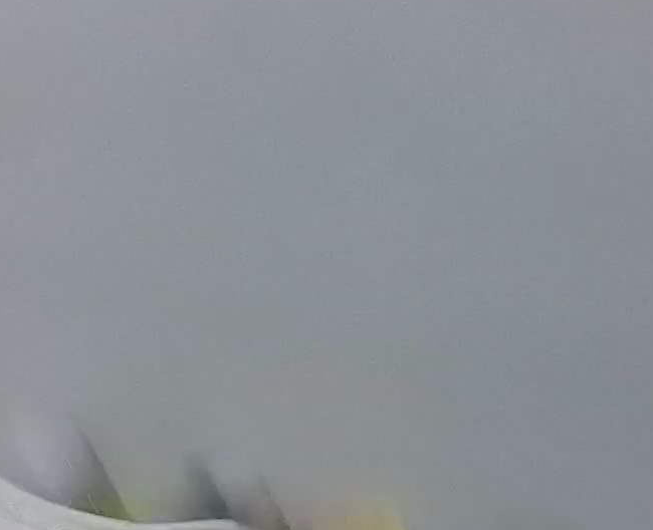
> Can you tell how far the spot at (x=420, y=347) is from the camera? Answer in inches. No need to be exact.
22 inches
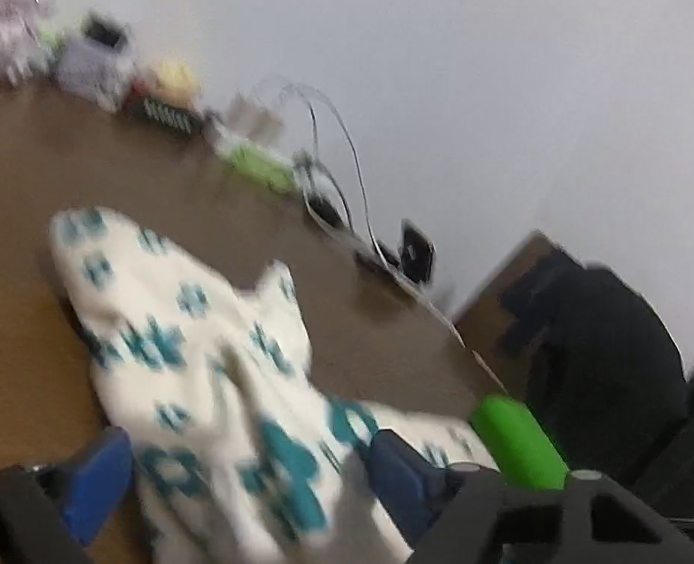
> Can you tell how far the spot at (x=454, y=253) is from the camera? Answer in inches. No need to be exact.
51 inches
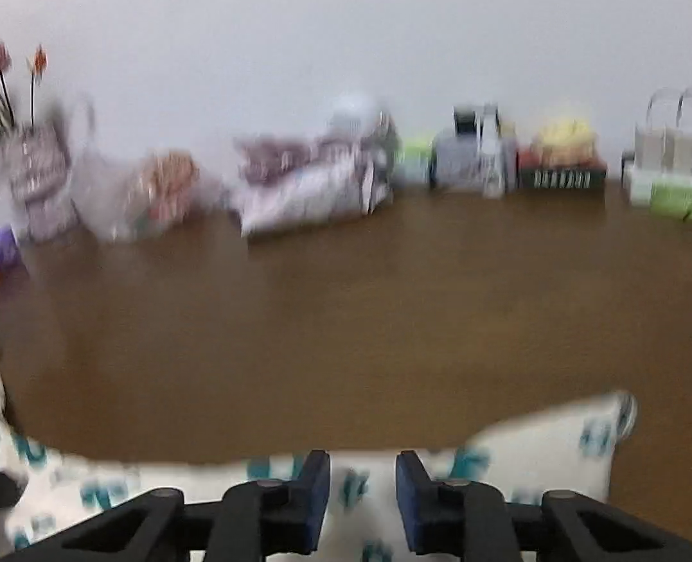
> Can you tell how far the spot at (x=495, y=523) is from the camera? Answer in inches. No need to be exact.
3 inches
